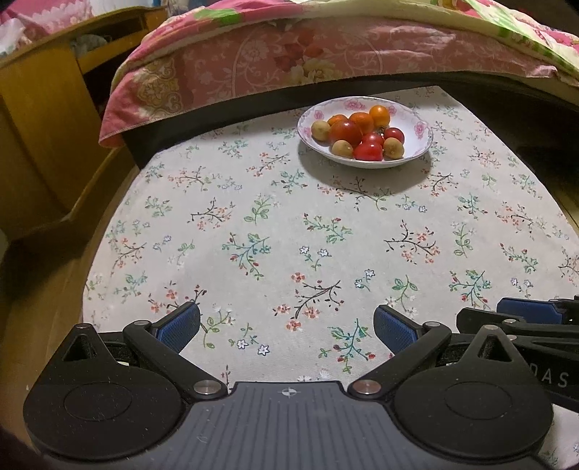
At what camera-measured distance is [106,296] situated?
0.246 meters

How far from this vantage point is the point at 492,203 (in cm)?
25.5

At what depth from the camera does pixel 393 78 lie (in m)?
0.377

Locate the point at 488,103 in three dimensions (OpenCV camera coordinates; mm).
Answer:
(434, -309, 406)

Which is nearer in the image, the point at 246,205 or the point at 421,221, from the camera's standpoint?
the point at 421,221

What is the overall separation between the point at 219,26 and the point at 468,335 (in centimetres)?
45.9

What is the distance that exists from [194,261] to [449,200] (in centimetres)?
28.4

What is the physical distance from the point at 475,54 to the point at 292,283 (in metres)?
0.544

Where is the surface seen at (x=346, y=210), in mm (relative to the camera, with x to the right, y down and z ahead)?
(62, -36, 280)

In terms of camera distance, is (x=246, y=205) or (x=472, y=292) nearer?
(x=472, y=292)

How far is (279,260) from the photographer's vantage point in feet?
0.829

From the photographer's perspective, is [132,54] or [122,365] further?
[132,54]

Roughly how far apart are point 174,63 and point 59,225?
1.978 feet

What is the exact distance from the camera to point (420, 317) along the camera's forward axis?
0.655ft

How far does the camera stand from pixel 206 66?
14.02 inches

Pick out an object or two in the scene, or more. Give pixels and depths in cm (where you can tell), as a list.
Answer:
- wooden cabinet (40, 119)
- floral tablecloth (253, 224): 27.8 cm
- white bowl (422, 129): 31.7 cm
- pink floral quilt (290, 58): 35.3 cm

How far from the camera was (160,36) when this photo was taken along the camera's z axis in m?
0.313

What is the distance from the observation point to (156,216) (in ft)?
1.020
